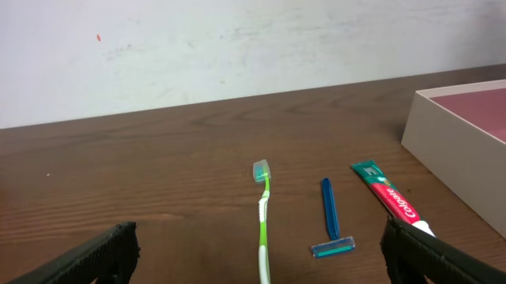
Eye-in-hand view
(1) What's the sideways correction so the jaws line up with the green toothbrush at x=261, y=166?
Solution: 0.9cm to the right.
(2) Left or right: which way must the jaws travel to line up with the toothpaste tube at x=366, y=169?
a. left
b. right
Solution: b
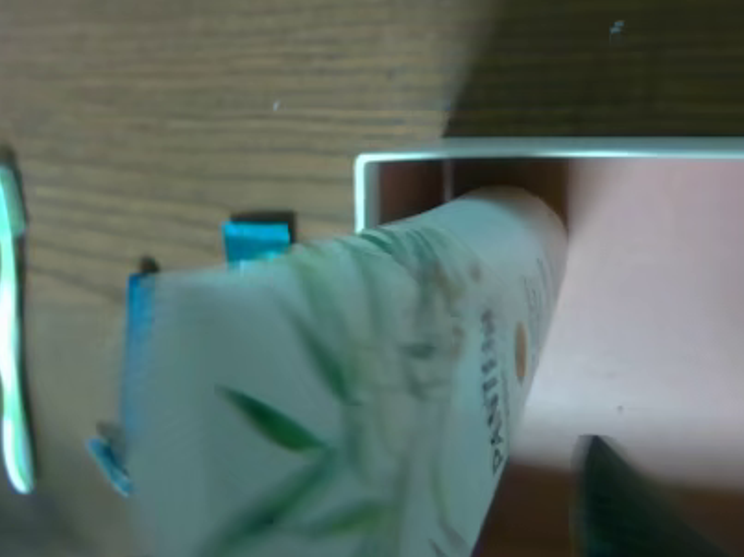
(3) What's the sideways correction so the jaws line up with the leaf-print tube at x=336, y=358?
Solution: 1.1cm to the left.
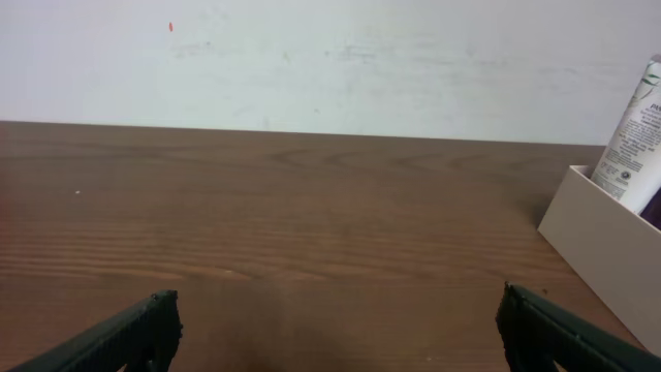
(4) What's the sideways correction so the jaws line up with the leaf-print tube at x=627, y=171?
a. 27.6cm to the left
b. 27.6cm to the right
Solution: b
